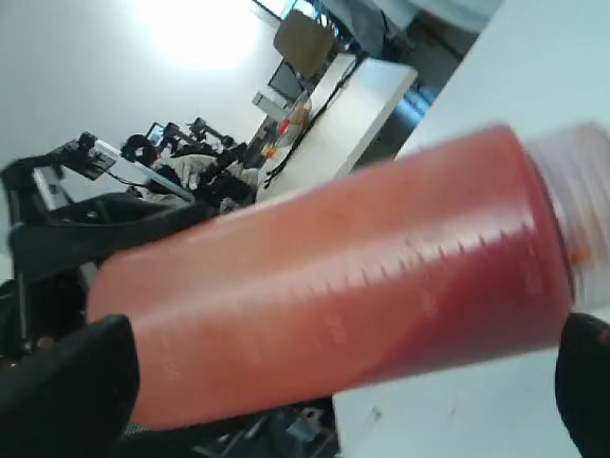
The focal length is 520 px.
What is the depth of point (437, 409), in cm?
46.6
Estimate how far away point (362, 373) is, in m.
0.15
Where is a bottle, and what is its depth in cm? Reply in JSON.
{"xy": [451, 254], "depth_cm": 13.5}
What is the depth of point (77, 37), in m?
3.83
